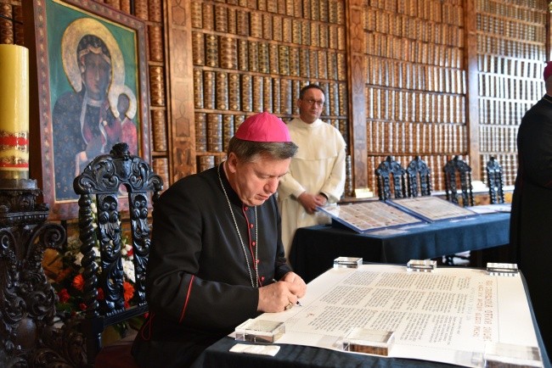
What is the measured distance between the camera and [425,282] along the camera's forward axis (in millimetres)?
1839

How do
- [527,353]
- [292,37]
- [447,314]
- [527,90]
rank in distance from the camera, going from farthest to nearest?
[527,90] → [292,37] → [447,314] → [527,353]

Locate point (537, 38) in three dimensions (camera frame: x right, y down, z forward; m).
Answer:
(4.42, -2.47, 8.77)

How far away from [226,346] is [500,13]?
28.2 ft

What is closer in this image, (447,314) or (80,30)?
(447,314)

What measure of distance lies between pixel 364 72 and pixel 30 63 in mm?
4315

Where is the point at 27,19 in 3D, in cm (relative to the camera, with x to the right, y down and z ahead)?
(-167, -111, 348)

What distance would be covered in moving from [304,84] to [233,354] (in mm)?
5304

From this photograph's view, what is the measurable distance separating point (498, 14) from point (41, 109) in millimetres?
7368

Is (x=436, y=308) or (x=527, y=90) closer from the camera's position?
(x=436, y=308)

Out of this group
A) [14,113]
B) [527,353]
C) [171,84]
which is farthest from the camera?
[171,84]

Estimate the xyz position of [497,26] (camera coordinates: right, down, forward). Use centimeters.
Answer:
(354, -252, 828)

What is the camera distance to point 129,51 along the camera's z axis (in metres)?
4.53

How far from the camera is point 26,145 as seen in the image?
2023mm

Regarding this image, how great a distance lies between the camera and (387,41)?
6.98 metres

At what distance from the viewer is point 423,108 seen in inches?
295

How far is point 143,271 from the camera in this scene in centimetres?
228

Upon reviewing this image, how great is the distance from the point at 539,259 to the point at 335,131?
7.50 feet

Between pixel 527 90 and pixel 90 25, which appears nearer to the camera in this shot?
pixel 90 25

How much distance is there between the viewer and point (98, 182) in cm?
208

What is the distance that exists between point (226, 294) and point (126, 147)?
974mm

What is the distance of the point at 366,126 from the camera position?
6.77 m

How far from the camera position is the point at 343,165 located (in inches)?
188
